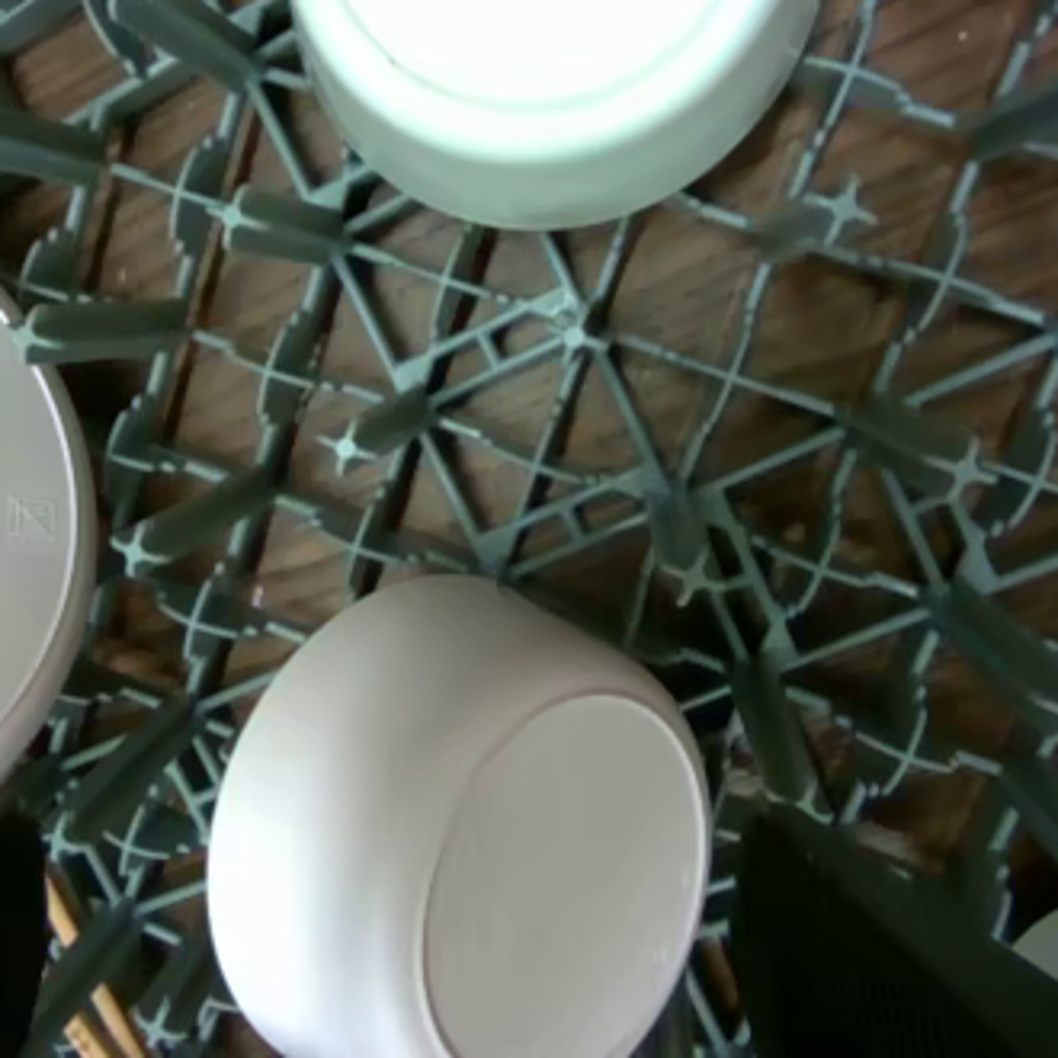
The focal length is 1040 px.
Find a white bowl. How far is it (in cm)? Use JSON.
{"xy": [463, 831], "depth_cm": 19.3}
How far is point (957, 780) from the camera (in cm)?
28.2
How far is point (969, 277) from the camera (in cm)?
26.1
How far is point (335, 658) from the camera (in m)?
0.220
